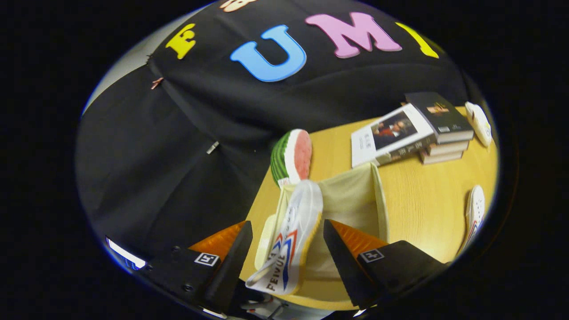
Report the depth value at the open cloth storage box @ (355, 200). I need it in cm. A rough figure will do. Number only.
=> 31
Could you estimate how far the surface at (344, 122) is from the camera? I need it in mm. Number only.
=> 699
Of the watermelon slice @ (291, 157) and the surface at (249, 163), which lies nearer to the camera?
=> watermelon slice @ (291, 157)
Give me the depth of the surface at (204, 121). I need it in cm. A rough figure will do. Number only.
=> 82
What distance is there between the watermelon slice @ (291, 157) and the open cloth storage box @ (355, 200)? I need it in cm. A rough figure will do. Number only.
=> 27
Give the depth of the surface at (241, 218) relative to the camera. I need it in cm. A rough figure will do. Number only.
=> 97
